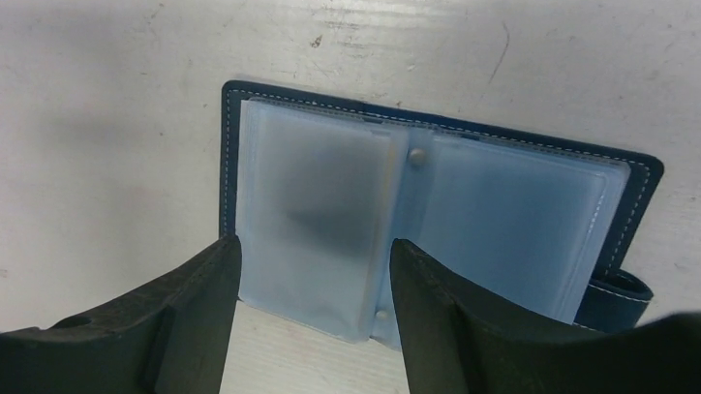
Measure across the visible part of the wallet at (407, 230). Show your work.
Physical span ≈ 16.1 cm
Endpoints: (220, 196), (621, 269)
Apparent span = √((621 - 220)² + (269 - 196)²) = 408 px
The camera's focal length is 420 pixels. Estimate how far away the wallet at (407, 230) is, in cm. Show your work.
Depth = focal length · physical span / apparent span = 420 · 16.1 / 408 = 16.6 cm
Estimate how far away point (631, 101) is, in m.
0.136
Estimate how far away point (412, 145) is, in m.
0.150
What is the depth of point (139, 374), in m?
0.066
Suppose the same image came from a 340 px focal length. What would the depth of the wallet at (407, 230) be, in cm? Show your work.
Depth = focal length · physical span / apparent span = 340 · 16.1 / 408 = 13.4 cm
